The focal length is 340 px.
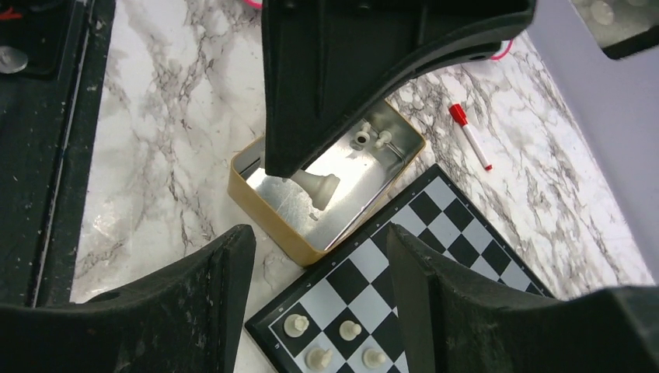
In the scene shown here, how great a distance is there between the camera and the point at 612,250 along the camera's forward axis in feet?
1.572

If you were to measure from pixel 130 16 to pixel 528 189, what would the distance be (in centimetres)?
54.8

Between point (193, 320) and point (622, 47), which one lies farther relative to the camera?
point (622, 47)

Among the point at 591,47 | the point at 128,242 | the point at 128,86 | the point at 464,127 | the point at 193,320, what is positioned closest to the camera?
the point at 193,320

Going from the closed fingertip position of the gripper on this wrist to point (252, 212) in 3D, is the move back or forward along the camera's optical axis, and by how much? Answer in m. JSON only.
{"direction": "forward", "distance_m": 0.158}

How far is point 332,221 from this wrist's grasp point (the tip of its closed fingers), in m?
0.198

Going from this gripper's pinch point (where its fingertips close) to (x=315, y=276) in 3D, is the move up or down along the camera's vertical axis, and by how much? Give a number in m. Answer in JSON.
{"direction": "down", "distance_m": 0.060}

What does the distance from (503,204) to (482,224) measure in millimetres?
74

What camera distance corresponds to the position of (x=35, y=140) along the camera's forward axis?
0.943 ft

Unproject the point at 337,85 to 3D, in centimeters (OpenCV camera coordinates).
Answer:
(0.3, -4.3, 14.1)

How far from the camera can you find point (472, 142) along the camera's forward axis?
18.50 inches

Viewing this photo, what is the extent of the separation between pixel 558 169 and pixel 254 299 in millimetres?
492

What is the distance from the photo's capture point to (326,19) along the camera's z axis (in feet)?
0.434

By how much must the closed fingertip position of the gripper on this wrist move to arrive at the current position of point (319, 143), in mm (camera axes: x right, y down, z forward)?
(0, -39, 1)

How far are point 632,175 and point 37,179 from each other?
759 millimetres

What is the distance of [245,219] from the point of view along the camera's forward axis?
1.049 ft

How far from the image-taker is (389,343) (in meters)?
0.298

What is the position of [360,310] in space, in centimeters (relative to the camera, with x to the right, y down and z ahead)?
(2.7, 11.0, 30.3)

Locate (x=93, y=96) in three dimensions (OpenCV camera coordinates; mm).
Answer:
(-230, -89, 323)

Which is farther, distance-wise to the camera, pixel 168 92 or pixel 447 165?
pixel 447 165

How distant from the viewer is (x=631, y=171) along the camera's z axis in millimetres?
527

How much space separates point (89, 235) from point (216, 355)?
237 mm

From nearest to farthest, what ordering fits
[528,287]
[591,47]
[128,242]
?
[128,242] < [528,287] < [591,47]

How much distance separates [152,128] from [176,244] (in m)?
0.120

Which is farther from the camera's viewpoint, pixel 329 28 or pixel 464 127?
pixel 464 127

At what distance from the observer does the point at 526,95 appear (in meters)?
0.575

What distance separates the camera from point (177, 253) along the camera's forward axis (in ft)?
0.944
